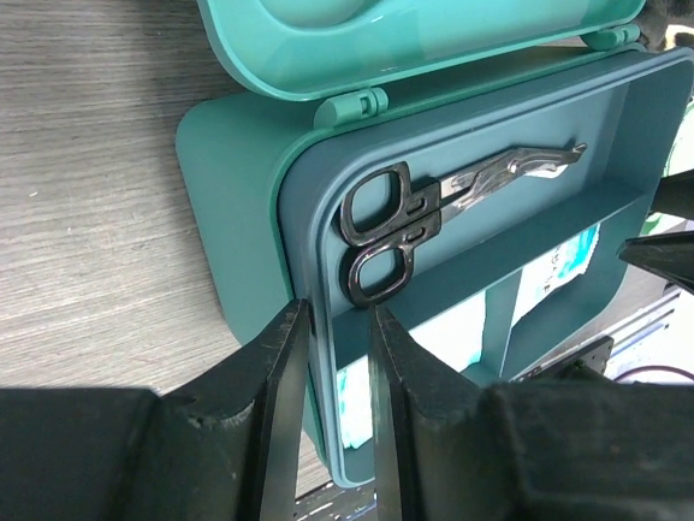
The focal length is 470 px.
Q1. How far away from the viewer does the surface at (307, 373) sit, in cm? Tell me briefly.
A1. I'd estimate 15.4 cm.

Q2. How far does the surface at (611, 136) sit from the surface at (500, 83), in cm? Tell me briefly.
A2. I get 12.9 cm.

Q3. What is the distance between the camera and the surface at (500, 83), in cm? Tell me briefly.
A3. Roughly 16.3 cm from the viewpoint.

Q4. How far is the surface at (401, 188) located from the surface at (617, 348), in cm? Tell me briefly.
A4. The distance is about 67.7 cm.

